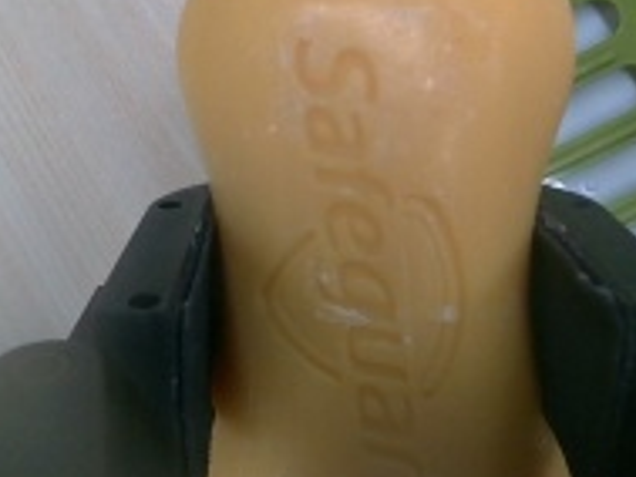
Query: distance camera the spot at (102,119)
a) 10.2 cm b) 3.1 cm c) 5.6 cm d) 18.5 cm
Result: d
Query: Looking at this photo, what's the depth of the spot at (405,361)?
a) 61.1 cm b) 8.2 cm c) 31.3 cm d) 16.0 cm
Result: b
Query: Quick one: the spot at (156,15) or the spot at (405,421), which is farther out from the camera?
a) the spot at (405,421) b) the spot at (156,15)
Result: b
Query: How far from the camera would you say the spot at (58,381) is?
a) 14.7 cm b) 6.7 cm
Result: b
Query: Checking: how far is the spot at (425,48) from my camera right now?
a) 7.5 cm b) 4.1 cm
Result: a
